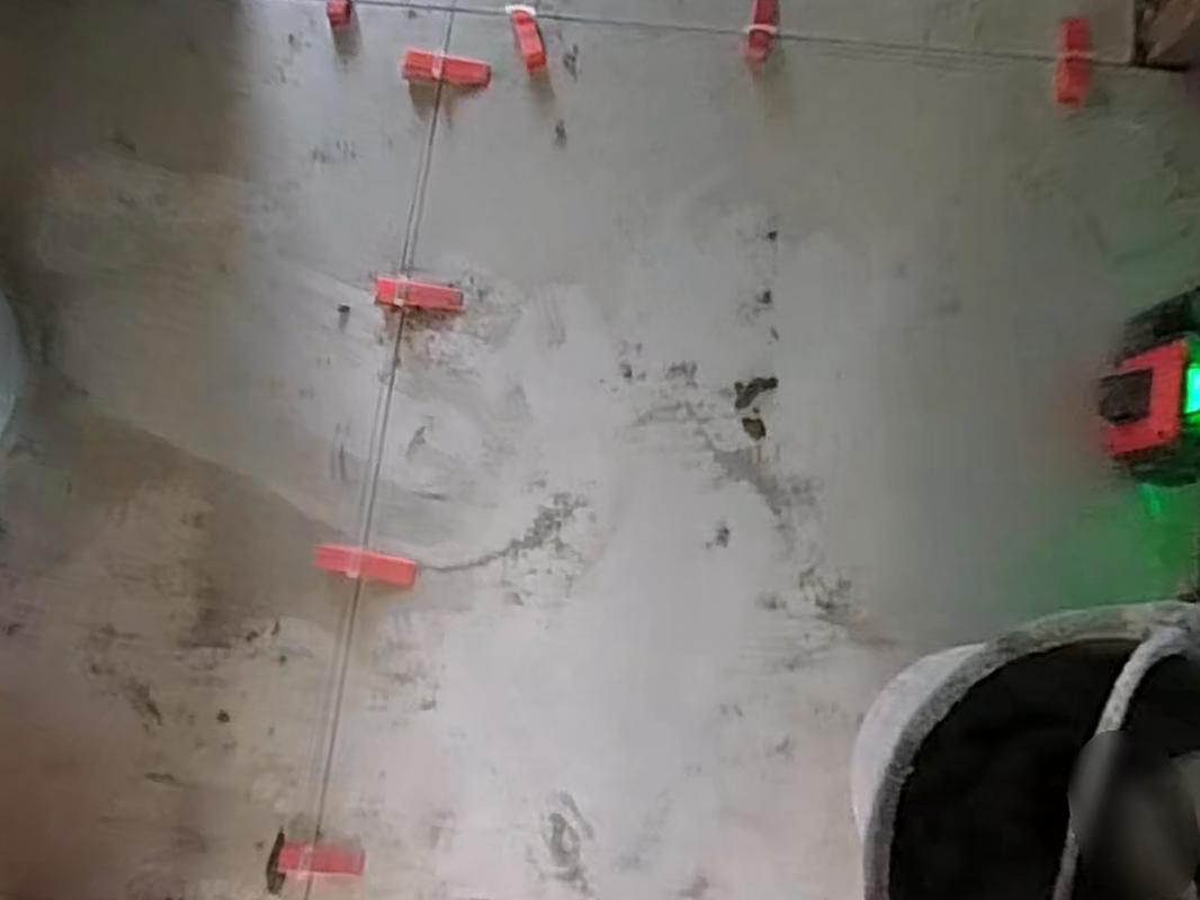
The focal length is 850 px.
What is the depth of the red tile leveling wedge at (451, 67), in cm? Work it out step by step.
Edges: (400, 63), (491, 76)
Real size ~ 9.1 cm
Size in the image = sqrt((491 - 400)**2 + (76 - 63)**2) = 92 px
Distance from the camera = focal length * real size / size in the image = 850 * 9.1 / 92 = 84.1 cm
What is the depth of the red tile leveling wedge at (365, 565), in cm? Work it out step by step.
Edges: (314, 553), (416, 574)
Real size ~ 9.7 cm
Size in the image = sqrt((416 - 314)**2 + (574 - 553)**2) = 104 px
Distance from the camera = focal length * real size / size in the image = 850 * 9.7 / 104 = 79.3 cm
